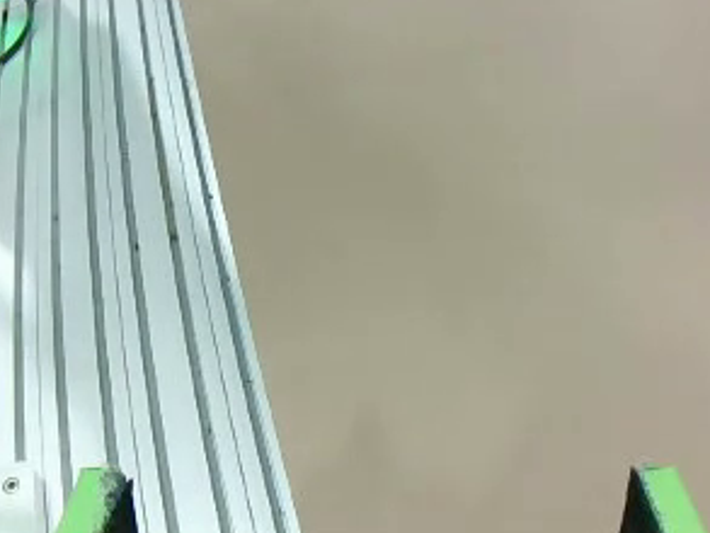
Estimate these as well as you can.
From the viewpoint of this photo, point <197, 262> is 60.5 centimetres away.
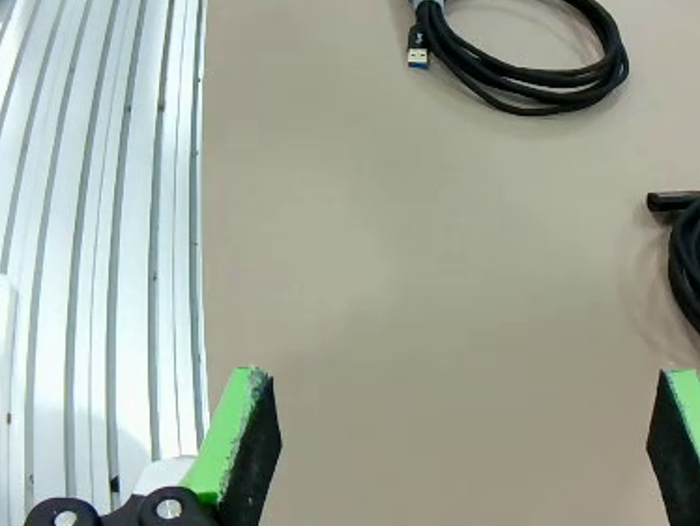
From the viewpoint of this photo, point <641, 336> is 32.5 centimetres away.
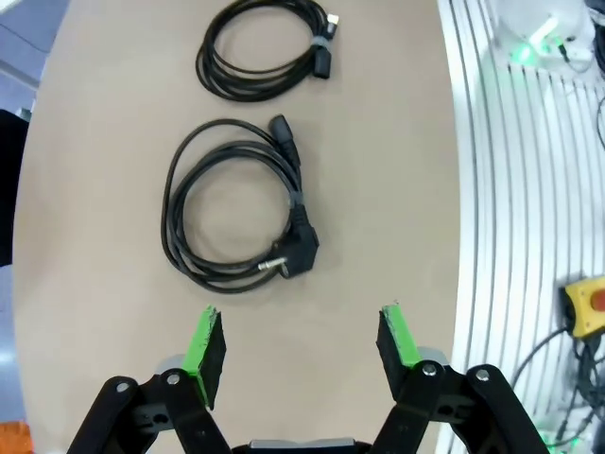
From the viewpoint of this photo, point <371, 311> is 32.4 centimetres away.
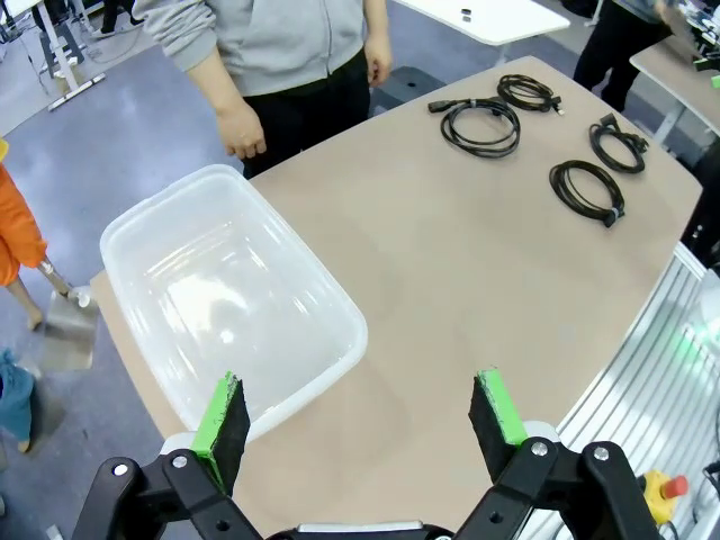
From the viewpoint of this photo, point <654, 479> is 50.3 centimetres away.
